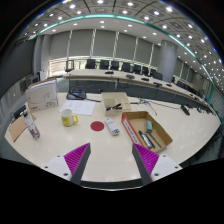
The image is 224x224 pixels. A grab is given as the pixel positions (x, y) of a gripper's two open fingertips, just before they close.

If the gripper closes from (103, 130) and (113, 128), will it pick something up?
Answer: No

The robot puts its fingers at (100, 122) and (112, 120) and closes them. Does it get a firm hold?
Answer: No

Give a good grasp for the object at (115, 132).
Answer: [[106, 130], [117, 126]]

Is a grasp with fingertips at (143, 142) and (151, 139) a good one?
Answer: Yes

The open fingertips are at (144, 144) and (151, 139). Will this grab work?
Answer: Yes

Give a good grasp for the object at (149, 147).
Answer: [[142, 141], [152, 139]]

